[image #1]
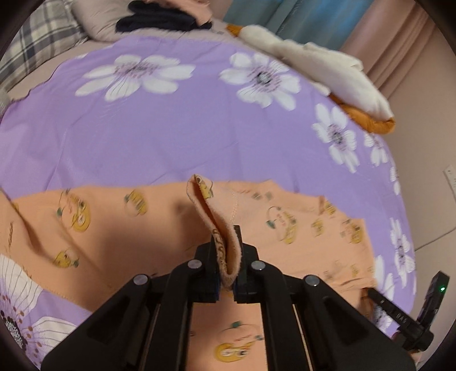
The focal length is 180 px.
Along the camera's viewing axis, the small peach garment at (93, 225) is 12.1 centimetres out.
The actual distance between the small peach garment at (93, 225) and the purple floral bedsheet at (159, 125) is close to 16.1 centimetres.
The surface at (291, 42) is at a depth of 50.9 centimetres.
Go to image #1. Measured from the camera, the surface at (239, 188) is 20.7 centimetres away.
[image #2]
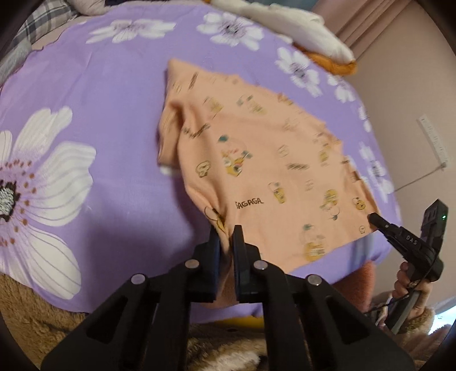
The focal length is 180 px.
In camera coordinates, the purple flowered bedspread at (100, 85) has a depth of 16.2 centimetres.
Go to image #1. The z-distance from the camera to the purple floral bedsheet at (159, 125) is 22.3 centimetres.
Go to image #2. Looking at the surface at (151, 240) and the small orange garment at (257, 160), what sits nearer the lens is the surface at (151, 240).
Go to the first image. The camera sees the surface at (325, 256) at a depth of 19.2 centimetres.
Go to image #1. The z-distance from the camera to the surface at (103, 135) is 17.6 centimetres.
